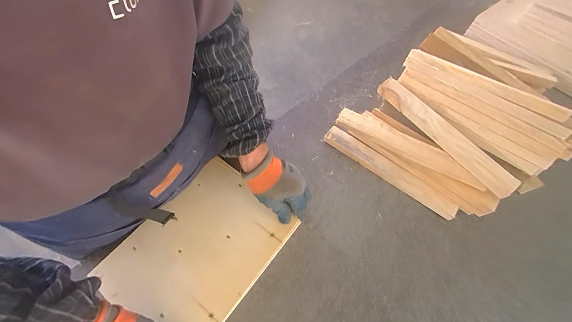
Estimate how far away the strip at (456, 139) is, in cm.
47.5
